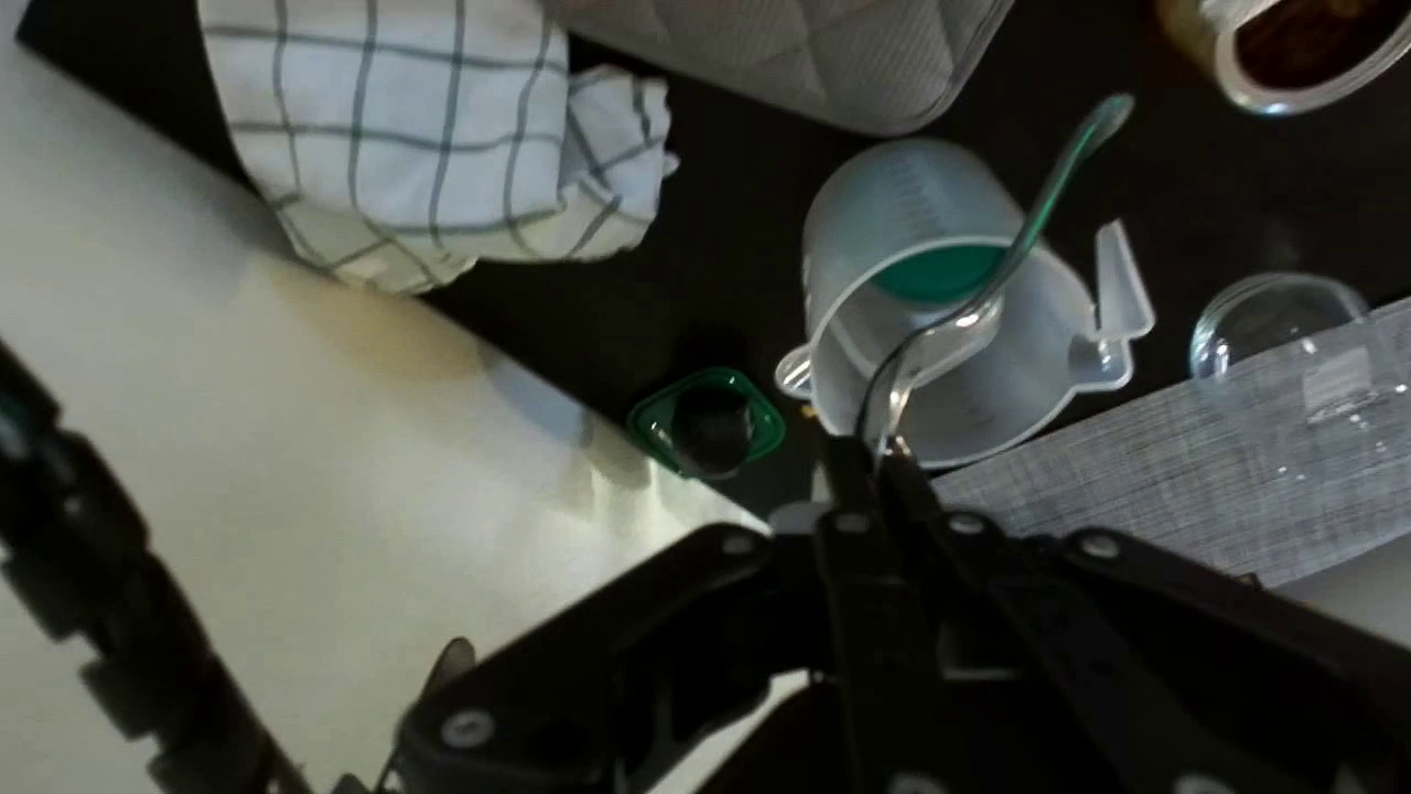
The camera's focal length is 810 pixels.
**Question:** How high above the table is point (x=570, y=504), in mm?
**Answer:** 77 mm.

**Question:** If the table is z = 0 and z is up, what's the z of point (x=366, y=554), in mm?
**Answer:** 163 mm.

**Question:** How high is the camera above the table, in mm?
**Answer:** 377 mm.

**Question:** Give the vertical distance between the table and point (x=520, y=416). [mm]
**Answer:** 37 mm.

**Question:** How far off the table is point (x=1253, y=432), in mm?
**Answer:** 0 mm.

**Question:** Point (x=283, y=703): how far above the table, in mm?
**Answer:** 237 mm.

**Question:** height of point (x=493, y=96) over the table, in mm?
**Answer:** 32 mm.

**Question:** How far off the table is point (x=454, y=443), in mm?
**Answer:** 80 mm.

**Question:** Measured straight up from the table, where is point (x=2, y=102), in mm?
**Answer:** 35 mm.

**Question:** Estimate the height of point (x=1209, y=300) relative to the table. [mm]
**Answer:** 0 mm.

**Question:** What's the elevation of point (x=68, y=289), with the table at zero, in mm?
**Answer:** 107 mm.

